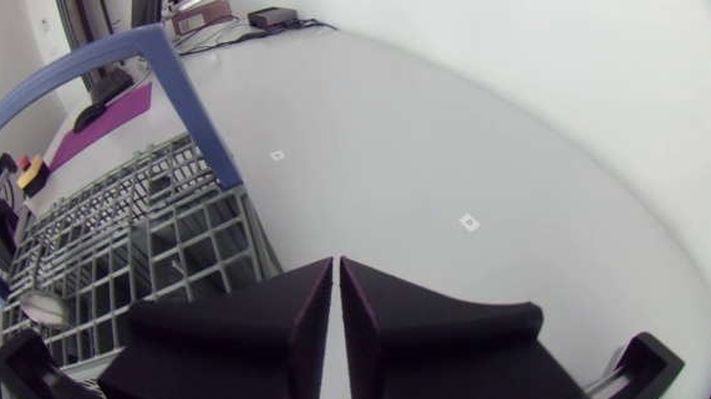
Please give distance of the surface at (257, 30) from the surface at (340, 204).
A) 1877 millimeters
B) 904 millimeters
B
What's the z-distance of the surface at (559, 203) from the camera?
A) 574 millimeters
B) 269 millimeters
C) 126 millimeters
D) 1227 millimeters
B
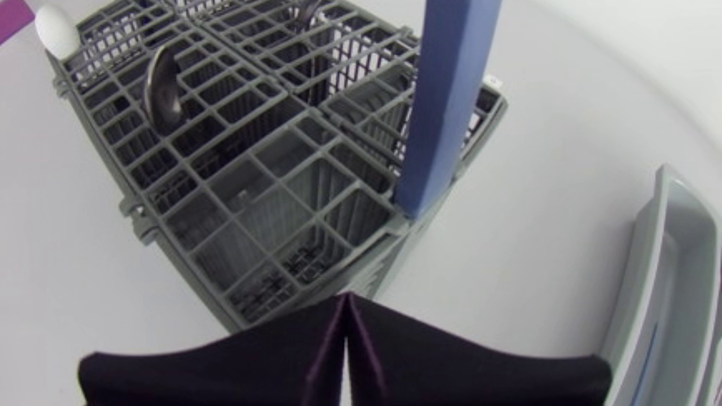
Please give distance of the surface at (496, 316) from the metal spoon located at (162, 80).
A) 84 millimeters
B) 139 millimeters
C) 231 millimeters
C
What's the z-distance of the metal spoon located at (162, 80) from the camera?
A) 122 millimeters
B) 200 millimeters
A
